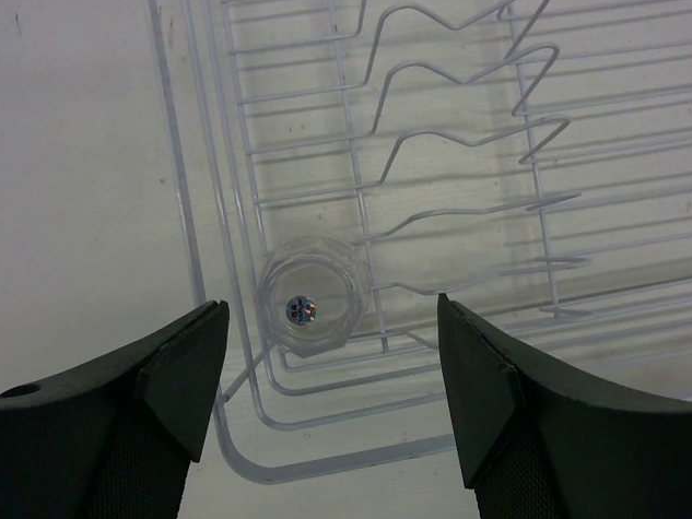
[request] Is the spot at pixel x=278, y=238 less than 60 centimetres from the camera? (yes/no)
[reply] yes
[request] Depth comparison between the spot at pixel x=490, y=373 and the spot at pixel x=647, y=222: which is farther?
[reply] the spot at pixel x=647, y=222
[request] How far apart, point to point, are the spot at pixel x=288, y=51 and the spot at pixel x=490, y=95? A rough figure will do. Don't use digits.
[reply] thirteen centimetres
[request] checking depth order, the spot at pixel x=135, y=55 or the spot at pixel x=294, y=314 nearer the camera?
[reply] the spot at pixel x=294, y=314
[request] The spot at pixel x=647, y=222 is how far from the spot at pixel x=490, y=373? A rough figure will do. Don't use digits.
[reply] twenty-seven centimetres
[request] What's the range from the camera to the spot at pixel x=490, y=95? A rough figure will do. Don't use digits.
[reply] twenty-eight centimetres
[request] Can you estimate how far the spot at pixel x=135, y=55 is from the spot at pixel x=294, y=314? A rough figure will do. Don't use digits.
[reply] twenty-one centimetres
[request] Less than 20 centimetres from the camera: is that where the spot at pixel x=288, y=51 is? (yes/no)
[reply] no
